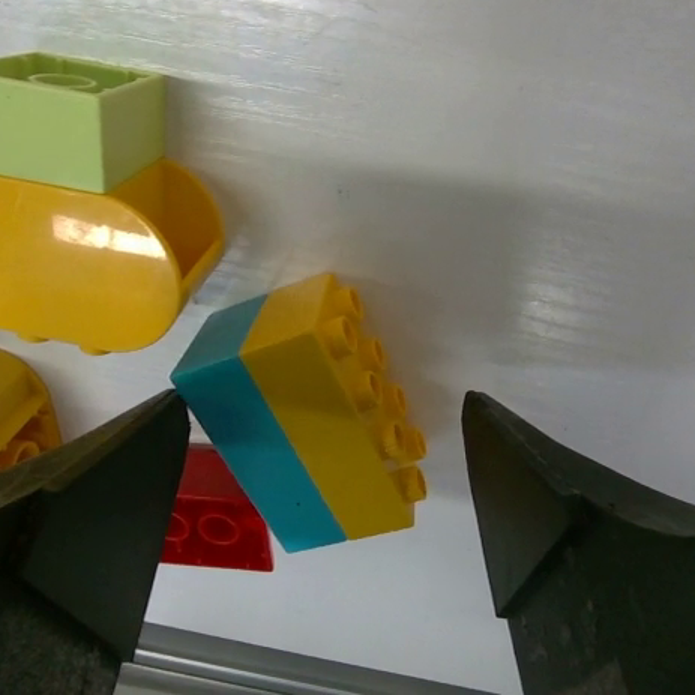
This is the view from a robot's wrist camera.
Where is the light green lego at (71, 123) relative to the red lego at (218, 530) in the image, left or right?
left
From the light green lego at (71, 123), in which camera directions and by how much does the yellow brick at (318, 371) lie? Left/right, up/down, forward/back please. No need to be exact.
right 5 cm, down 5 cm, forward 2 cm
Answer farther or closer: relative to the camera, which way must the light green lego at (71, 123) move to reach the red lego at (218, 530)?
farther
